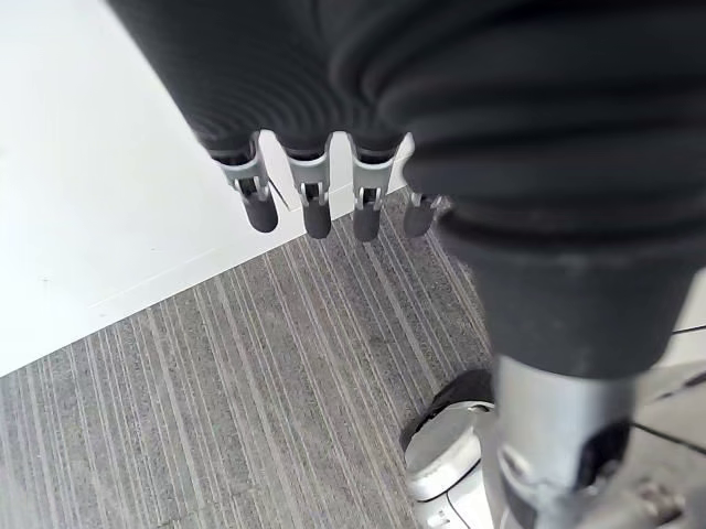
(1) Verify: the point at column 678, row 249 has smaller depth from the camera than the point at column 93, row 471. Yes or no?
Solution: Yes.
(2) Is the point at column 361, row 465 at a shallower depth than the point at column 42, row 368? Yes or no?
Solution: Yes.
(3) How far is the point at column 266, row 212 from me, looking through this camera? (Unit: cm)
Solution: About 17.2 cm.
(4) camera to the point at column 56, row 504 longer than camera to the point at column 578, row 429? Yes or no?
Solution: Yes.
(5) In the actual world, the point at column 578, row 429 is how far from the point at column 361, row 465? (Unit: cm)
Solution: About 55.9 cm.
